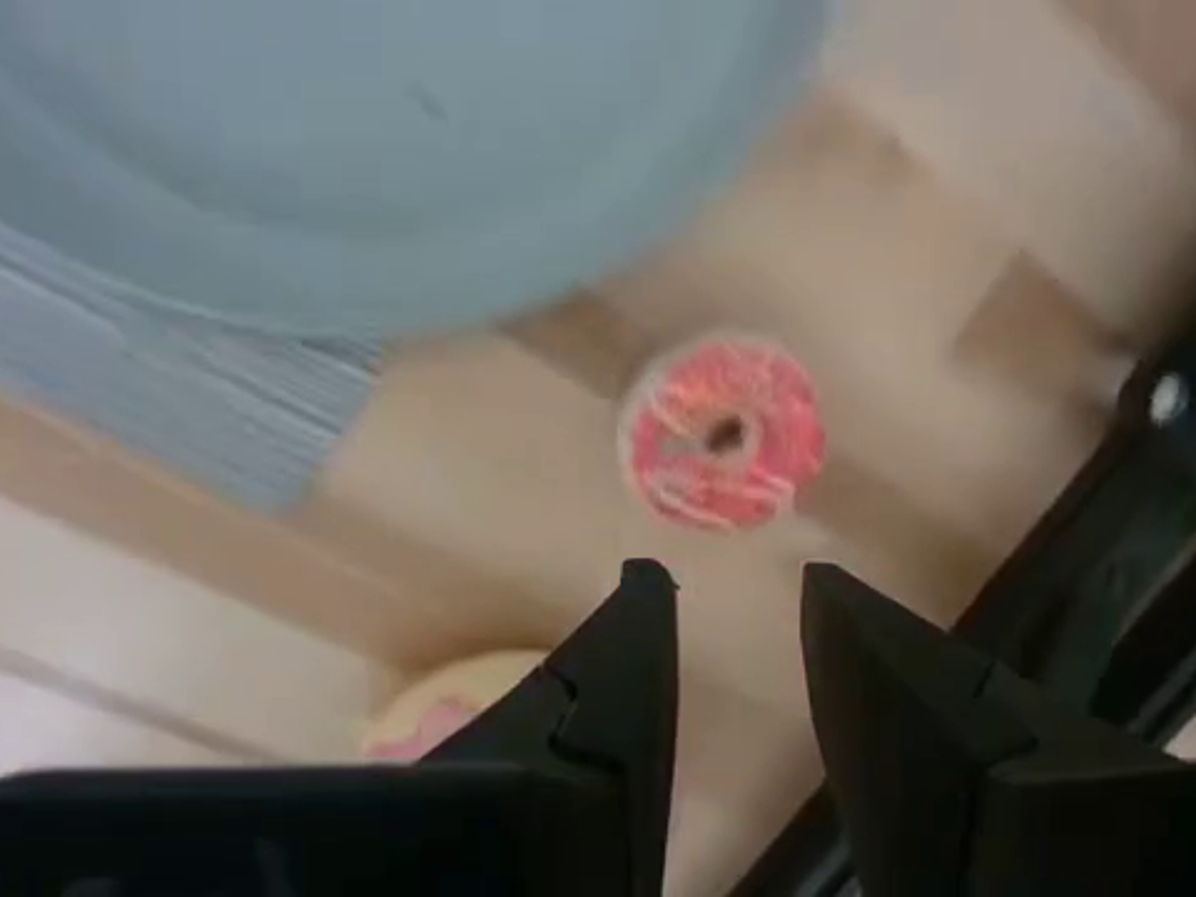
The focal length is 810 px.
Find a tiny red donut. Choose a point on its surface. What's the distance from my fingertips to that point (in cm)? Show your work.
Where the fingertips would meet: pixel (741, 591), depth ≈ 10.9 cm
Tiny red donut: pixel (723, 434), depth ≈ 19.0 cm
Forward = object depth − fingertip depth = 19.0 − 10.9 = 8.1 cm
Right of the fingertips ≈ 0.4 cm
Down from the fingertips ≈ -2.3 cm
Distance = √(forward² + right² + down²) = √(8.1² + 0.4² + (-2.3)²) = 8.4 cm
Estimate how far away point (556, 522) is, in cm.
20.9
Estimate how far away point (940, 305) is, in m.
0.205
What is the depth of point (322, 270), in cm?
16.6
